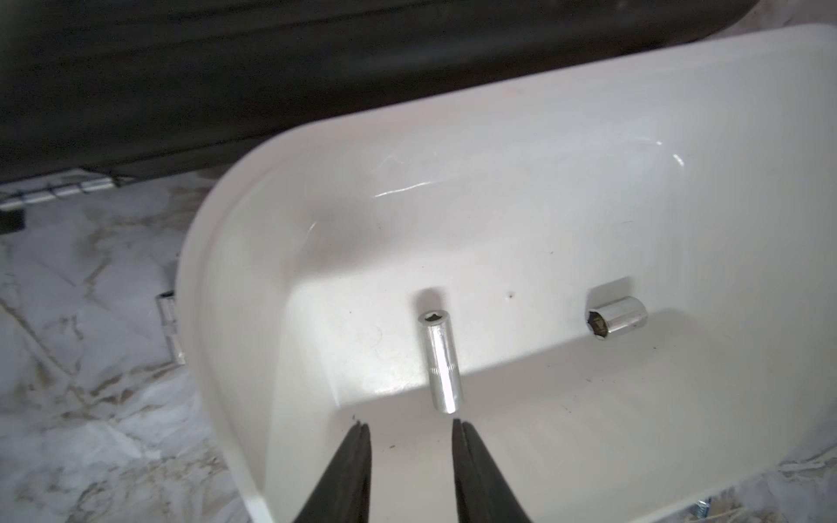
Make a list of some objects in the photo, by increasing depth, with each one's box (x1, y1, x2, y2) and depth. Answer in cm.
1. silver metal socket: [418, 310, 463, 414], 15.7 cm
2. silver metal socket: [586, 296, 648, 340], 16.0 cm

